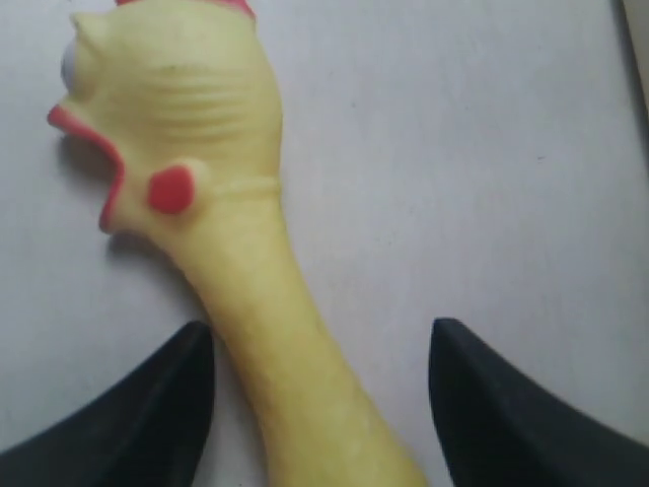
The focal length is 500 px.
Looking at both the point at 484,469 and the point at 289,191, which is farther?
the point at 289,191

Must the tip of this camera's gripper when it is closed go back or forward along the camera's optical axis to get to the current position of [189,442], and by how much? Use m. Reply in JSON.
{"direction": "back", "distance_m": 0.025}

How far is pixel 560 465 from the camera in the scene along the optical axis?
2.42 inches

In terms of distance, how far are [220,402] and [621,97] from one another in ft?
0.632

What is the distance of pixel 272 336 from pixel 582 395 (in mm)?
122

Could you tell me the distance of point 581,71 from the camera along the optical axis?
0.203 meters

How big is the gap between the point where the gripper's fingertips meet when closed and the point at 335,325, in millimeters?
33

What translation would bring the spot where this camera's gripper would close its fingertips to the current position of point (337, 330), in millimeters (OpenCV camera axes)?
(5, 1, 33)

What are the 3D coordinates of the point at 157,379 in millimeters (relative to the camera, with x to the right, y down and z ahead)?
(-29, 28, 89)

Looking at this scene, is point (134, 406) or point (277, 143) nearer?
point (134, 406)

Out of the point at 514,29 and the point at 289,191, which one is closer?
the point at 289,191

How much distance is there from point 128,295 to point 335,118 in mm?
84

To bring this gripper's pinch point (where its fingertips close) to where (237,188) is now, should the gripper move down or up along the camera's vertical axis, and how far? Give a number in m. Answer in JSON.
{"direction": "up", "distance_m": 0.040}

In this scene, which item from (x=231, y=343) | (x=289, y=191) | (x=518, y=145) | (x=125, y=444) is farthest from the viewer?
(x=518, y=145)

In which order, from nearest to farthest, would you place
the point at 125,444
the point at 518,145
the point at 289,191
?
the point at 125,444 → the point at 289,191 → the point at 518,145

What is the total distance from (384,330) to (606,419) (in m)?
0.090

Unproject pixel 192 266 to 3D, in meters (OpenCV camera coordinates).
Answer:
(-0.033, 0.011, 0.125)

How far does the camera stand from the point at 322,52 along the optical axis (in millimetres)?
168

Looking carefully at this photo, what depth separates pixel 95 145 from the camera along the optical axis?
14.1 centimetres

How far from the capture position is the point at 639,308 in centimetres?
19.1

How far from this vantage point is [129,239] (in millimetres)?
139

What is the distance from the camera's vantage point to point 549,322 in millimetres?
178

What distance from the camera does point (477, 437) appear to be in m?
0.088

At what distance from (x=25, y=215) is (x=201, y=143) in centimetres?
5.2

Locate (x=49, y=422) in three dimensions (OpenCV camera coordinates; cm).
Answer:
(-6.8, 5.0, 12.6)

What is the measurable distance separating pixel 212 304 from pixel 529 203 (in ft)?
0.400

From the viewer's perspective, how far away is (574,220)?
18.9 cm
